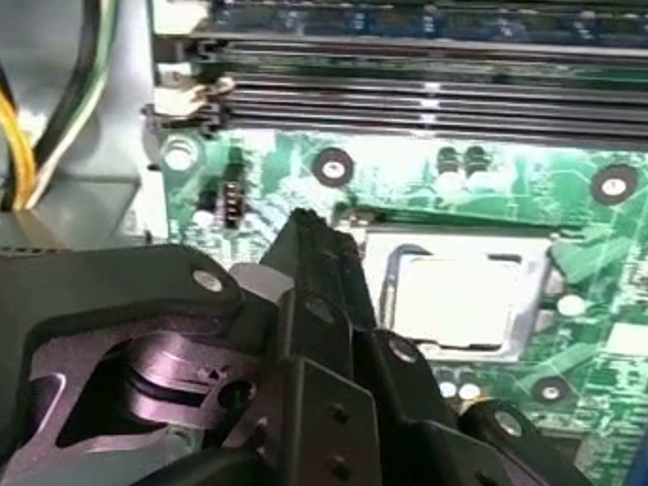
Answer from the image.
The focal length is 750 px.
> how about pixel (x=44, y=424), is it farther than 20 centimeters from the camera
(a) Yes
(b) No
b
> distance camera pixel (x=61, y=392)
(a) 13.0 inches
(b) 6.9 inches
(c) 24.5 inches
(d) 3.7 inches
d
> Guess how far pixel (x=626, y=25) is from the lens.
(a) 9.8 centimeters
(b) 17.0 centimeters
b
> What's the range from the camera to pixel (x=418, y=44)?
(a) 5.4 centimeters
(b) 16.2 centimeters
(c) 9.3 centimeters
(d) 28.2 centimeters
b
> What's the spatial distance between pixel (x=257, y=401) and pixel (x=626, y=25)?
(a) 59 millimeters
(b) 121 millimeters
b
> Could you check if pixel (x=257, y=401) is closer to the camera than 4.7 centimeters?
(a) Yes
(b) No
b
